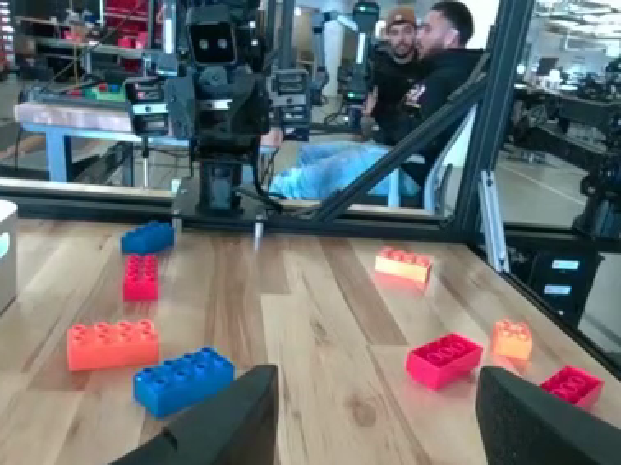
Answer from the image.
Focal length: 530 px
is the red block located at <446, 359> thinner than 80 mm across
yep
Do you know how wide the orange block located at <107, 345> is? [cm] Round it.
3 cm
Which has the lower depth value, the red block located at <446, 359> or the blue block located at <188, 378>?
The blue block, it seems.
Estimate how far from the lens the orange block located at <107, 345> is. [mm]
That's 398 mm.
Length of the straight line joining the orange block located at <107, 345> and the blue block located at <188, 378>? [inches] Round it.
Somewhere around 3 in.
